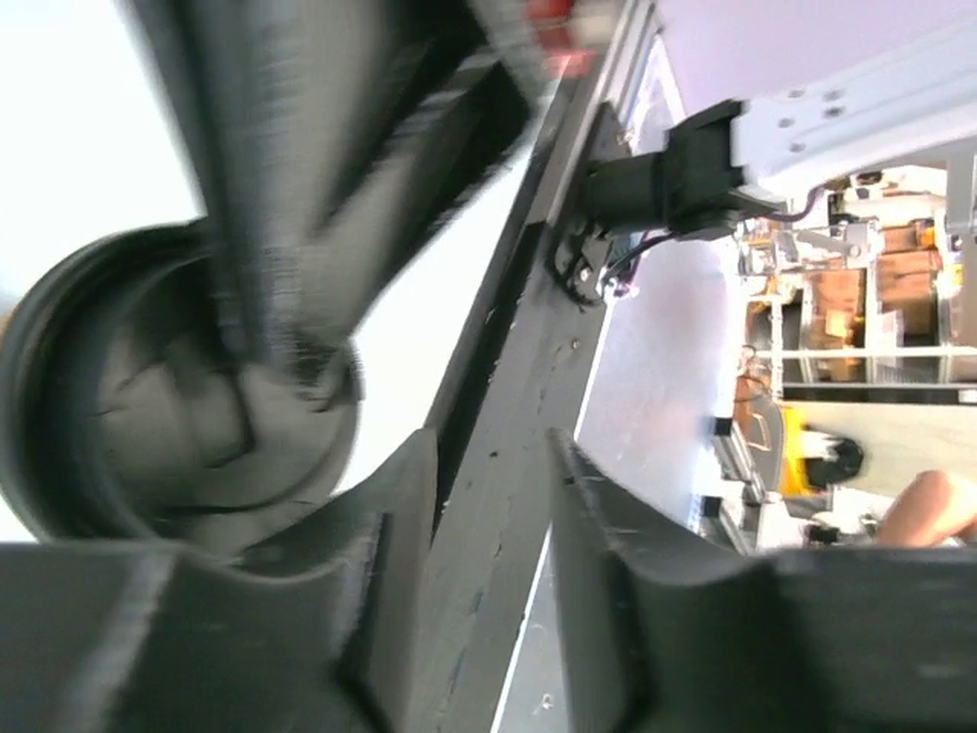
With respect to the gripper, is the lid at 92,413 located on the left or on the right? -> left
